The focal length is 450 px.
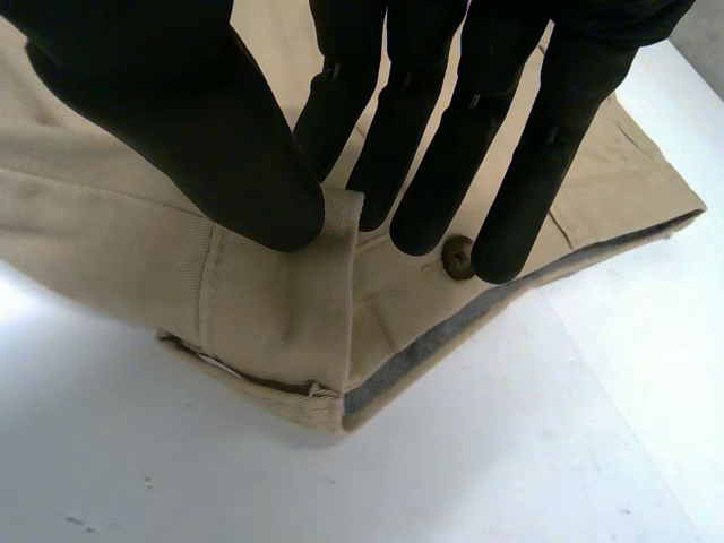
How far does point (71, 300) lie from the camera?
129mm

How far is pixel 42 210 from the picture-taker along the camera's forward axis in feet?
0.414

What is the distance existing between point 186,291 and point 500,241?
0.301 feet

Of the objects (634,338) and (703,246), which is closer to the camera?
(634,338)

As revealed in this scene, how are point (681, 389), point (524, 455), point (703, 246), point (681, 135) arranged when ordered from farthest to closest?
point (681, 135)
point (703, 246)
point (681, 389)
point (524, 455)

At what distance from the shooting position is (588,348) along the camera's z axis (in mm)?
220

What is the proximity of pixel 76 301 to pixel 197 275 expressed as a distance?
3.5cm

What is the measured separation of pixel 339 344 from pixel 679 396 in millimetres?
211

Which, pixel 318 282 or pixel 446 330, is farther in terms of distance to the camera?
pixel 446 330

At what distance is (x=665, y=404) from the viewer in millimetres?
226

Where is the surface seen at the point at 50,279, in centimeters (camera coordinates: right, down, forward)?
(-8.8, 0.4, 12.7)

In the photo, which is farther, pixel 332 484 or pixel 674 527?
pixel 674 527

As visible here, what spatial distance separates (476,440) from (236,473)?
3.53 inches

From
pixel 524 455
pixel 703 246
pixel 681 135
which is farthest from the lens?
pixel 681 135

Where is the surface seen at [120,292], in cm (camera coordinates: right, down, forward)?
(-6.8, 0.7, 12.8)

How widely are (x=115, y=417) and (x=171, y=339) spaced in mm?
26

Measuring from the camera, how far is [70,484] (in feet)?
0.387

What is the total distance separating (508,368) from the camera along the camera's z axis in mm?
192

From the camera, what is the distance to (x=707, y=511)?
0.666 ft

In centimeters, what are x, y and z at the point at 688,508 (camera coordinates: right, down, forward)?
(14.9, 10.9, 19.9)

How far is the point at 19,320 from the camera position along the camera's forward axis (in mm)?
128

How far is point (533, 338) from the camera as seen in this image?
20.7cm

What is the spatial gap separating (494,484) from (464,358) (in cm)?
4.8
